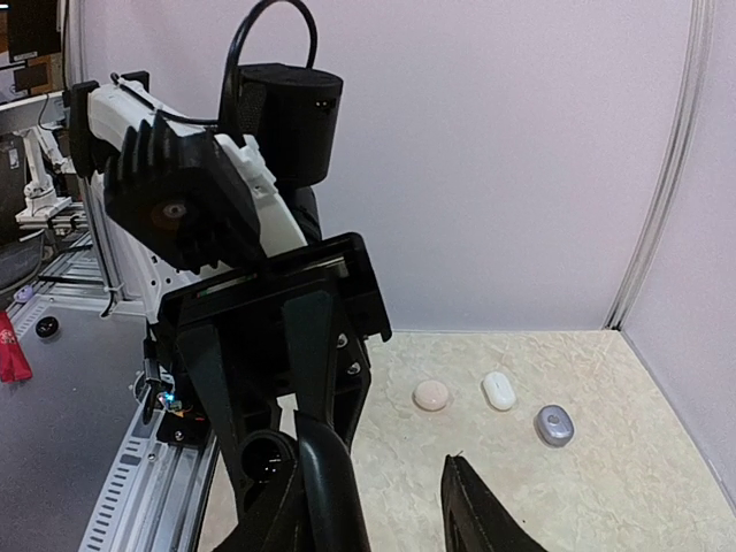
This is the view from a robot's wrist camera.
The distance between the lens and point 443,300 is 69.4 centimeters.
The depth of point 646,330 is 63.0 centimeters.
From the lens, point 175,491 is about 36.7 centimeters away.
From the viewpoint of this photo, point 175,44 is 45.4 centimeters away.
